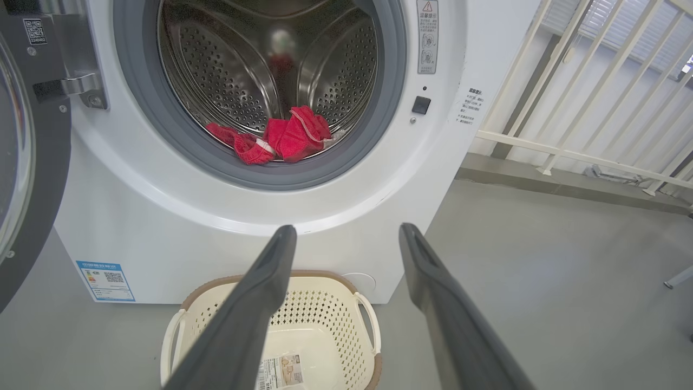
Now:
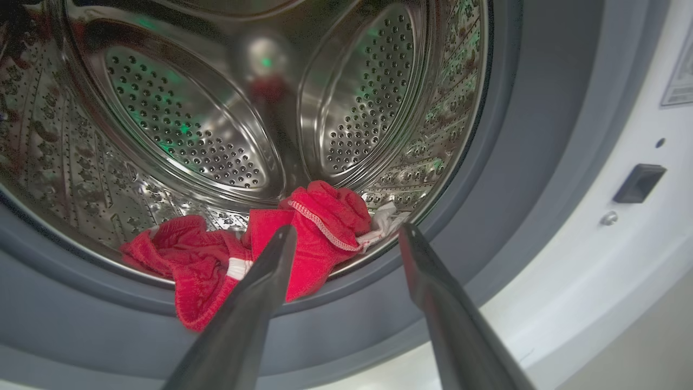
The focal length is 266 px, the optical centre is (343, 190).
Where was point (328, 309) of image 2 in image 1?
[326, 153]
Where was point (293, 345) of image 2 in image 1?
[310, 165]
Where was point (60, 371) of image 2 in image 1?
[218, 157]
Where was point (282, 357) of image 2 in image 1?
[305, 168]
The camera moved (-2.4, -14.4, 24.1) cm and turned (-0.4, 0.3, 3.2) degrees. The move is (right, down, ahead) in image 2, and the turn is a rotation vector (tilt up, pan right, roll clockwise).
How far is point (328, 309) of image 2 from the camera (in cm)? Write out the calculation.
In image 1: (326, 153)
Lens distortion: small
Corrected for the turn = (326, 153) rotated by (0.4, -0.3, -3.2) degrees = (322, 152)
Disparity in y = 152 - 309 = -157 px
Pixels from centre = 152 - 190 = -38 px
Depth = (focal length * move down - pixels from centre * move ahead) / disparity = (266 * (-14.4) - (-38) * 24.1) / (-157) = (-3830.4 - (-915.8)) / (-157) = -2914.6 / (-157) = 18.6 cm
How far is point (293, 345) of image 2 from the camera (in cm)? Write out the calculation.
In image 1: (310, 165)
Lens distortion: small
Corrected for the turn = (310, 165) rotated by (0.4, -0.3, -3.2) degrees = (307, 165)
Disparity in y = 165 - 345 = -180 px
Pixels from centre = 165 - 190 = -25 px
Depth = (focal length * move down - pixels from centre * move ahead) / disparity = (266 * (-14.4) - (-25) * 24.1) / (-180) = (-3830.4 - (-602.5)) / (-180) = -3227.9 / (-180) = 17.9 cm
